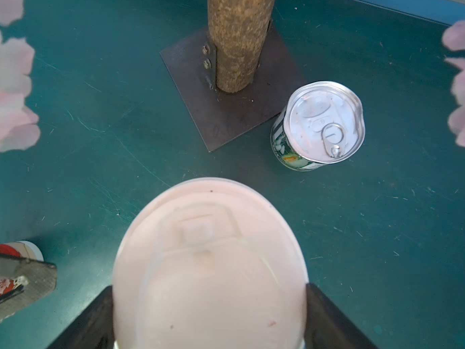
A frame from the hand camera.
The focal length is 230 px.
To grab the can at pixel (317, 133), do I steer left or right? right
is the gripper right of the metal plate at pixel (225, 115) No
how far up or down should you move the gripper, in its own frame, to line up on the can at pixel (317, 133)? Answer in cm. 3 up
How far into the scene is the metal plate at pixel (225, 115), counting from the camera? Answer in cm. 29
